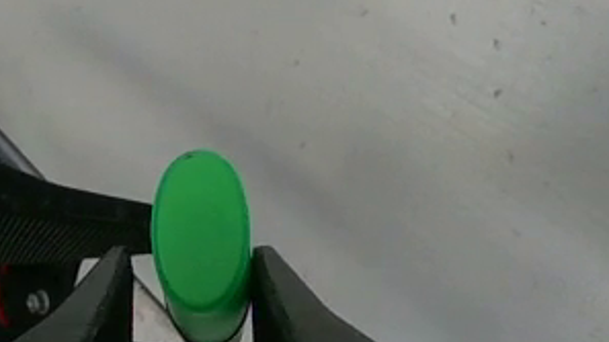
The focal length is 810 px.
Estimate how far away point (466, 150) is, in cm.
26.1
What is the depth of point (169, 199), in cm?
12.7
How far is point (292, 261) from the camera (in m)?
0.317
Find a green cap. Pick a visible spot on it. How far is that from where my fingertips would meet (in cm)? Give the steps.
Where the fingertips would meet: pixel (193, 249), depth ≈ 14.9 cm
Green cap: pixel (199, 205), depth ≈ 12.6 cm
Forward = object depth - fingertip depth = 12.6 - 14.9 = -2.3 cm
Right of the fingertips ≈ 0.1 cm
Down from the fingertips ≈ -0.9 cm
Total distance = √(forward² + right² + down²) = √((-2.3)² + 0.1² + (-0.9)²) = 2.5 cm
